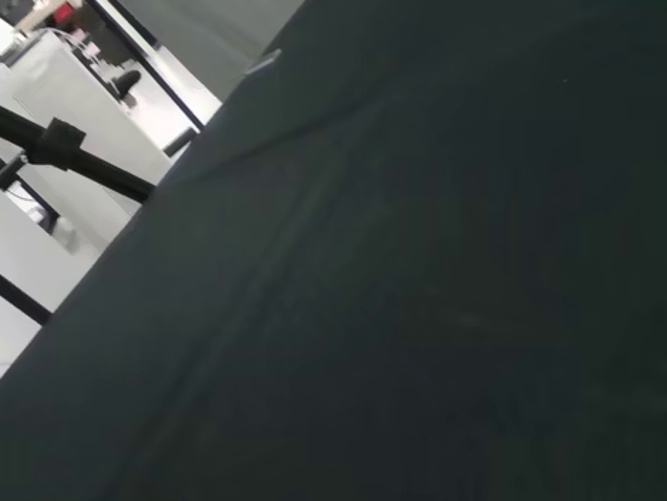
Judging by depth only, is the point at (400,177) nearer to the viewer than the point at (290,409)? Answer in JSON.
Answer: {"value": false}
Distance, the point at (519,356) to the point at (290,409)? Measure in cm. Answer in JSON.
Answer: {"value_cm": 10.1}
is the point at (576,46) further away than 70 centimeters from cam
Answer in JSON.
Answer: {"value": false}
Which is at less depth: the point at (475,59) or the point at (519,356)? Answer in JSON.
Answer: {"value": "point at (519,356)"}
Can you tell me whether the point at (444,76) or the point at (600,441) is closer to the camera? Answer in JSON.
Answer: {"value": "point at (600,441)"}
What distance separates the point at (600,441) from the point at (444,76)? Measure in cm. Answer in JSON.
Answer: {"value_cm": 29.4}
